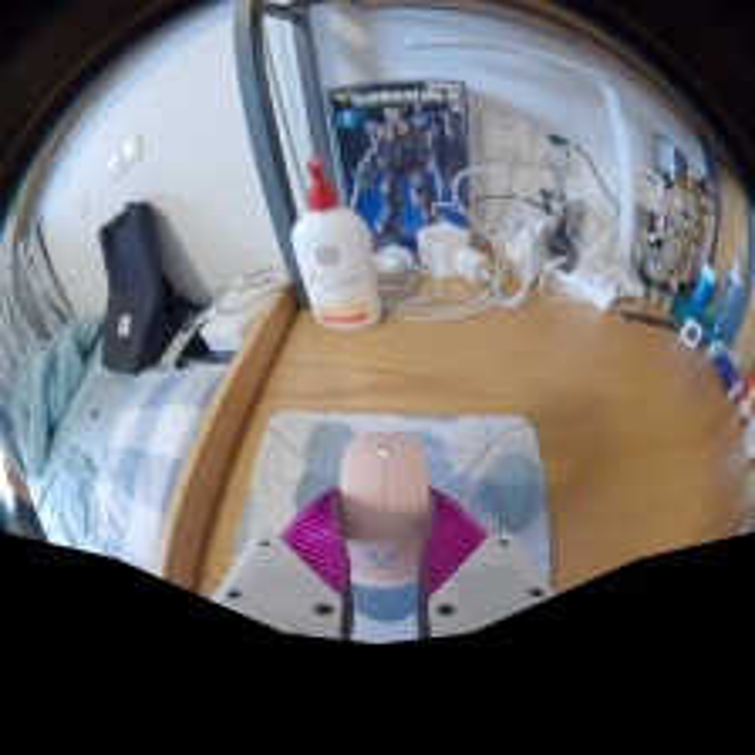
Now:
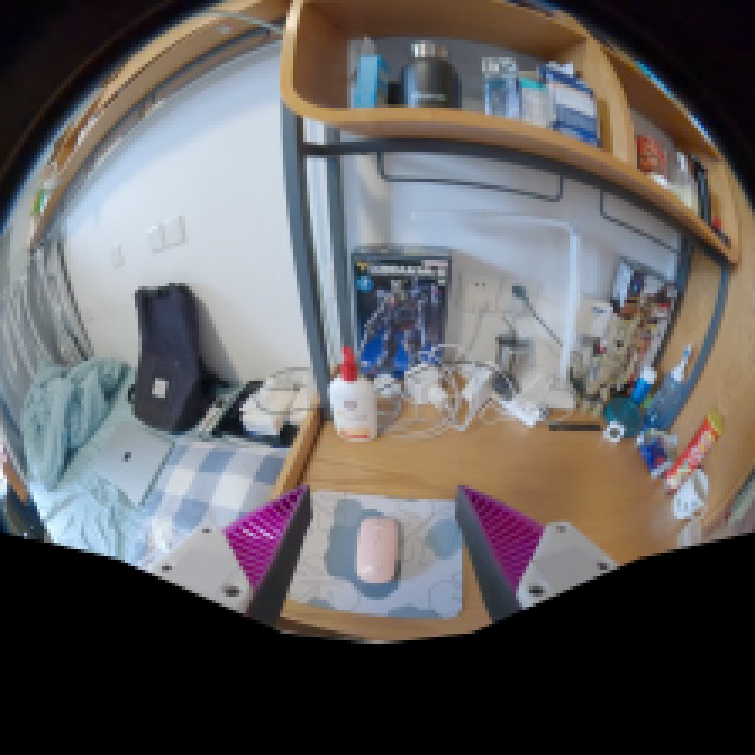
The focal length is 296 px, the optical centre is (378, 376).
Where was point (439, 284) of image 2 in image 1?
[453, 111]
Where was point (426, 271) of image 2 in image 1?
[432, 95]
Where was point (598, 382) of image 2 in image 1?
[666, 267]
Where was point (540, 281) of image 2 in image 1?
[579, 134]
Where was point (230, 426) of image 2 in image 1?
[195, 350]
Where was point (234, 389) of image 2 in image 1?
[206, 309]
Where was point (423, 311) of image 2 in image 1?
[434, 147]
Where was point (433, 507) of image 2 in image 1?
[487, 431]
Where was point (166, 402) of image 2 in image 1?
[130, 339]
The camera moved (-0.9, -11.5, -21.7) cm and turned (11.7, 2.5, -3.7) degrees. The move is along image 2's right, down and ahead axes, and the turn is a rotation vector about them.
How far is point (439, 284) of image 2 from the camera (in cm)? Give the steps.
Same point in image 1: (453, 111)
Lens distortion: too large to triangulate
Depth by eye ~ 54.9 cm
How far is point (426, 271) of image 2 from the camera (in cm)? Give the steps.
Same point in image 1: (432, 95)
Lens distortion: too large to triangulate
Depth by eye ~ 53.6 cm
